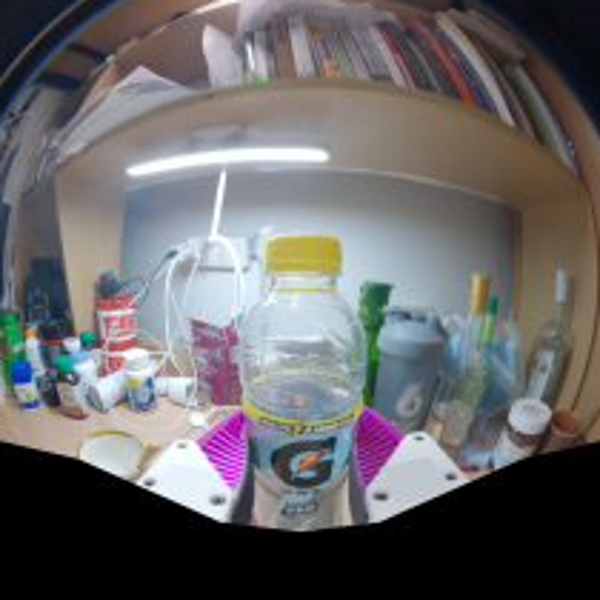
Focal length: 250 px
What's the z-distance of the spot at pixel <141, 247> from the camera (cm)? Number only.
=> 53.4
Depth comparison between the spot at pixel <392, 370> and the spot at pixel <192, 221>: which is farther?
=> spot at pixel <192, 221>
Roughly how far is the spot at pixel <455, 172> from the spot at pixel <392, 370> in the actual scene (cm)? Number only.
=> 35.4
Does the spot at pixel <450, 190> lie beyond 80 centimetres of the camera? True or false?
=> false
Tell me which of the spot at pixel <432, 198> and the spot at pixel <455, 172> sits nearer to the lens.
=> spot at pixel <455, 172>
